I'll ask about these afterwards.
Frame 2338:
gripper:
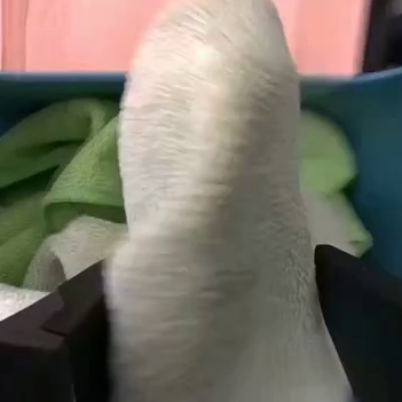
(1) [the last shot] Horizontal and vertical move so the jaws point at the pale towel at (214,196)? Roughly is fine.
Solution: left: 7 mm, up: 30 mm
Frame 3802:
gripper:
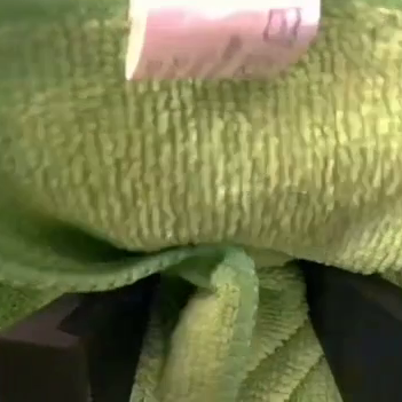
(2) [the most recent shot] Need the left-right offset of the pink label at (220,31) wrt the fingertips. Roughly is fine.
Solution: left: 7 mm
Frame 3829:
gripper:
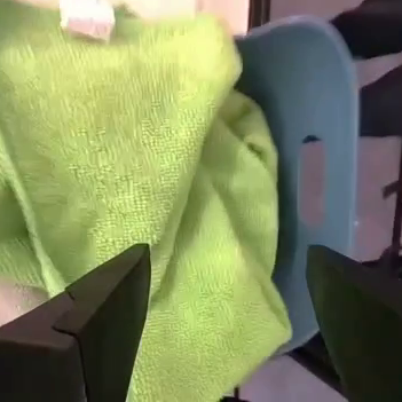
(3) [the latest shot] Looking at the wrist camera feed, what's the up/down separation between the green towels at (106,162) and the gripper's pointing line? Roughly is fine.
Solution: up: 18 mm
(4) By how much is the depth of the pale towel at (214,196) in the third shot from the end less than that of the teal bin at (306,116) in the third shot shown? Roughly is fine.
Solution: 168 mm
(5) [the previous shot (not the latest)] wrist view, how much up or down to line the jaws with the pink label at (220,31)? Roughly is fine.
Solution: up: 60 mm
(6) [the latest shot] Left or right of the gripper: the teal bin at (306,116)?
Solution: right
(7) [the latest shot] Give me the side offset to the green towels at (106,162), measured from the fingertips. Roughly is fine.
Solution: left: 48 mm
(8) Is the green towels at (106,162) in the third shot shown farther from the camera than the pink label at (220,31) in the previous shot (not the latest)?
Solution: yes
